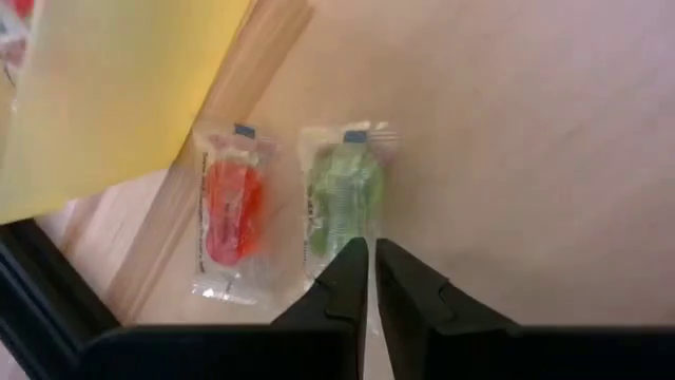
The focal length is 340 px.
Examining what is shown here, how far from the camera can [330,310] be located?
0.062 metres

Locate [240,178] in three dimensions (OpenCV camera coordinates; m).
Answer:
(-0.040, -0.006, 0.136)

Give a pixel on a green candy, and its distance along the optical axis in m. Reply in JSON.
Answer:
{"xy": [343, 201], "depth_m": 0.118}

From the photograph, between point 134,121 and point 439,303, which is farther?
point 134,121

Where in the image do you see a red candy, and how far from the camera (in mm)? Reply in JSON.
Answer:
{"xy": [229, 215], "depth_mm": 140}

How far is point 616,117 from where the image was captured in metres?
0.091

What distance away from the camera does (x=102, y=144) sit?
0.113m

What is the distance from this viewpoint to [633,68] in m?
0.087

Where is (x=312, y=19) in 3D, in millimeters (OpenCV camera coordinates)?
(-10, -59, 117)

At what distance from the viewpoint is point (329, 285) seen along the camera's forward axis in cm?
7.2

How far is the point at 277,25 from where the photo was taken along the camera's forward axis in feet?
0.400

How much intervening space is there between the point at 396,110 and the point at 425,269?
5.5 centimetres

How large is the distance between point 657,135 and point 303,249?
0.380 feet

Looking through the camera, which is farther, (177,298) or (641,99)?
(177,298)

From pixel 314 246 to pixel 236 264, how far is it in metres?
0.045

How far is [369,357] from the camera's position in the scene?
13.6 centimetres

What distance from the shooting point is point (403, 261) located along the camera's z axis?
0.285ft

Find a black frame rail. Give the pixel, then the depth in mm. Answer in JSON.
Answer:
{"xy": [42, 285], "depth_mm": 198}

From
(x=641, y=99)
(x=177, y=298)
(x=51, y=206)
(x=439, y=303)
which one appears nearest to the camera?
(x=439, y=303)
